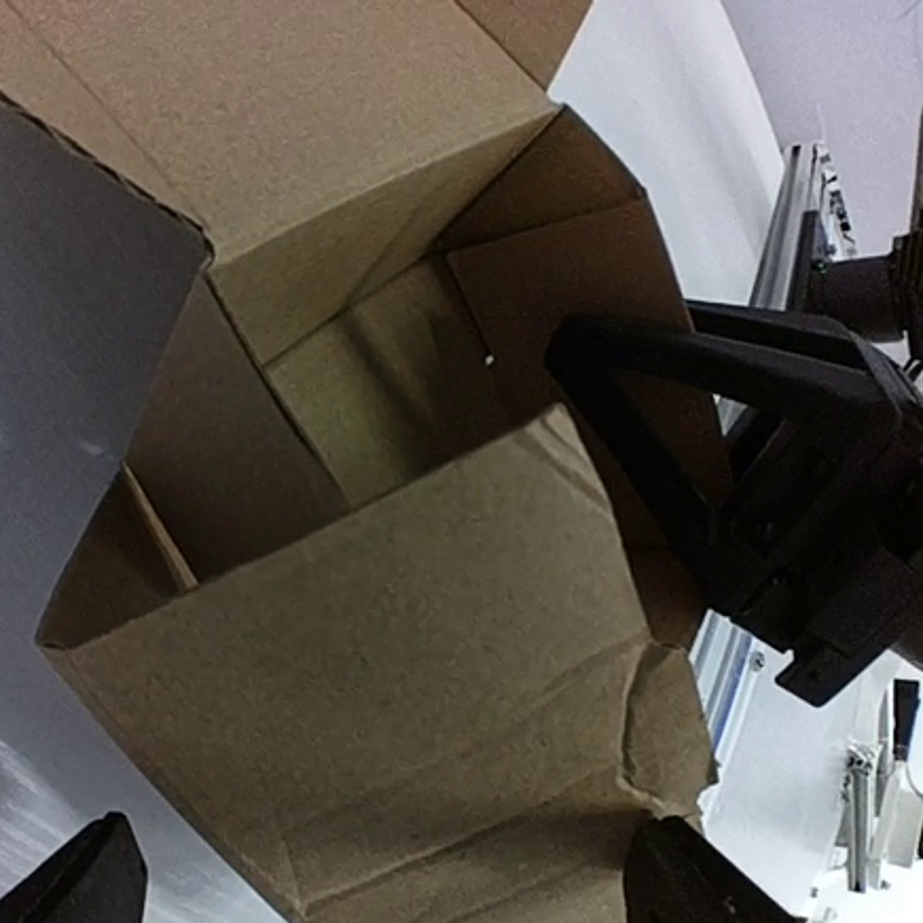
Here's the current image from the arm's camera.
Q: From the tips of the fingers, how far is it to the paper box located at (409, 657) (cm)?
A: 3.6
